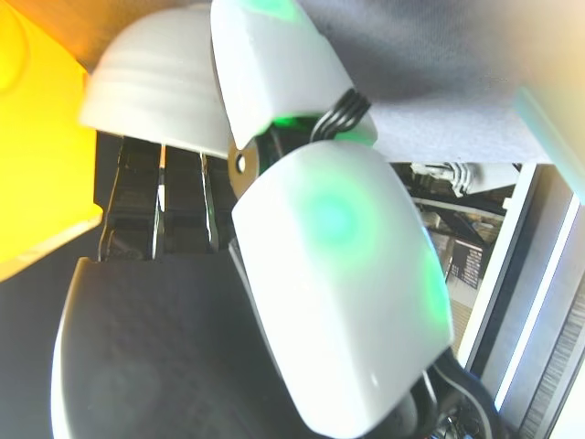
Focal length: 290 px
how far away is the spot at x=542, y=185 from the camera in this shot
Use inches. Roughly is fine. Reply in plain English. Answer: The spot at x=542, y=185 is at a depth of 16 inches.
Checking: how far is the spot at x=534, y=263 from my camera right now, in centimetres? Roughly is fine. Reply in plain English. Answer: The camera is separated from the spot at x=534, y=263 by 40 centimetres.
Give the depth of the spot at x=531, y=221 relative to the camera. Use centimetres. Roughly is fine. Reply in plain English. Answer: The spot at x=531, y=221 sits 42 centimetres from the camera.
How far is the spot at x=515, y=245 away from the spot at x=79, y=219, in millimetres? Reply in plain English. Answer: The distance of the spot at x=515, y=245 from the spot at x=79, y=219 is about 549 millimetres.
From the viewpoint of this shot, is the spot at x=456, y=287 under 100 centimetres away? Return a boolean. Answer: False
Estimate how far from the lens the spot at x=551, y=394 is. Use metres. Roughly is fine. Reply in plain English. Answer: The camera sees the spot at x=551, y=394 at a depth of 0.36 metres.
